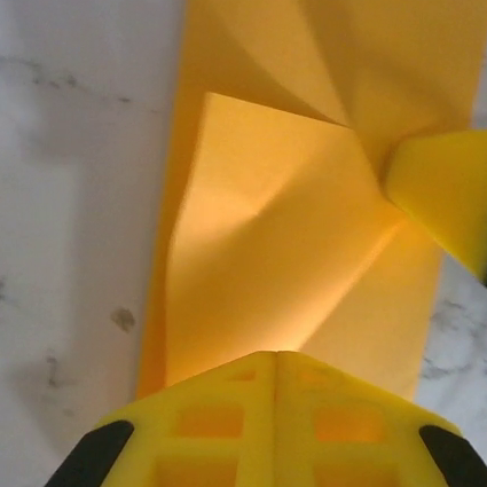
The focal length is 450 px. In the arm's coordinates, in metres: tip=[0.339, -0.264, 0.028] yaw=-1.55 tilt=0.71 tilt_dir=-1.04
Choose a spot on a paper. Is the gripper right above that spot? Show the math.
Paper: pixel (370, 49)
Spot straight below the gripper: (243, 355)
Gap right in the picture ~ 0.037 m
Gap up in the picture ~ 0.072 m
Picture right, in the arm's axes = (cos(yaw), sin(yaw)) = (cos(-1.55), sin(-1.55)) = (0.021, -1.000)
Picture up, in the arm's axes = (-sin(yaw), cos(yaw)) = (1.000, 0.021)
Move = gap right * picture right + gap up * picture up = 0.037 * (0.021, -1.000) + 0.072 * (1.000, 0.021) = (0.073, -0.035) m
Target = tip + move = (0.339, -0.264) + (0.073, -0.035) = (0.412, -0.299) m
Distance to move = sqrt(0.073**2 + (-0.035)**2) = 0.081 m
Lined up (within 0.02 m)? 0.081 >= 0.02, so no
